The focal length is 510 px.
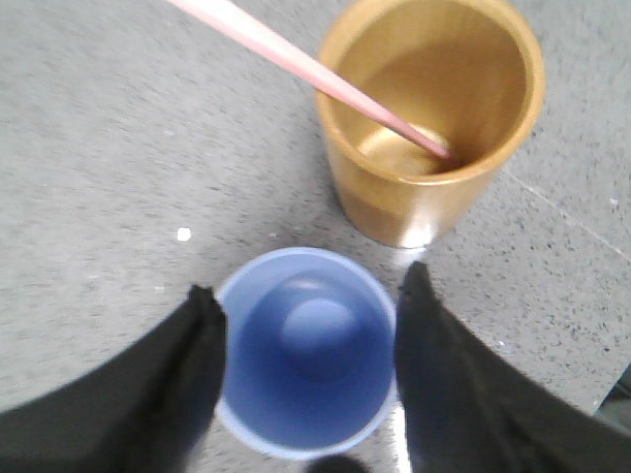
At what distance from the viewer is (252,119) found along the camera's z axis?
321mm

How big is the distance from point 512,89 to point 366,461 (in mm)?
205

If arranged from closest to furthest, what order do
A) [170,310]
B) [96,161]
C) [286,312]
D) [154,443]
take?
1. [154,443]
2. [286,312]
3. [170,310]
4. [96,161]

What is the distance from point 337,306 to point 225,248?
78 mm

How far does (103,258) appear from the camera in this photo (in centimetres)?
31.6

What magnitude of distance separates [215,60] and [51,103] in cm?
11.4

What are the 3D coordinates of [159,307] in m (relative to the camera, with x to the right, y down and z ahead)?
(-0.093, 0.042, 0.307)

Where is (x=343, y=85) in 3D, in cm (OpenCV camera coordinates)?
(1.0, -5.5, 18.0)

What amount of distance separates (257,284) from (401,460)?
138mm

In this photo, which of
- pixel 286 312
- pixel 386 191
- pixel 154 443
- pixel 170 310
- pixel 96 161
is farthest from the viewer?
pixel 96 161

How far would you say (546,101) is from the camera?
0.306 metres

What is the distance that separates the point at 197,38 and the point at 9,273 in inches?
7.52

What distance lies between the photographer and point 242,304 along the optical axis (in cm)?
21.6

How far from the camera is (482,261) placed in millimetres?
292

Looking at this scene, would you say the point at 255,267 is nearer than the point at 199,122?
Yes

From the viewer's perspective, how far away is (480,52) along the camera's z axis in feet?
0.661

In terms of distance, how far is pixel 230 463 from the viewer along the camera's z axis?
0.289m

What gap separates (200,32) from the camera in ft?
1.101

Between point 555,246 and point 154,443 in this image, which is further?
point 555,246

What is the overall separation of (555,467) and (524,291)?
243 millimetres

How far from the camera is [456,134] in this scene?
27.6 cm

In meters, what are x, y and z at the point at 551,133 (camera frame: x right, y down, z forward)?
(0.142, -0.062, 0.302)

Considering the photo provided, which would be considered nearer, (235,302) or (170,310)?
(235,302)
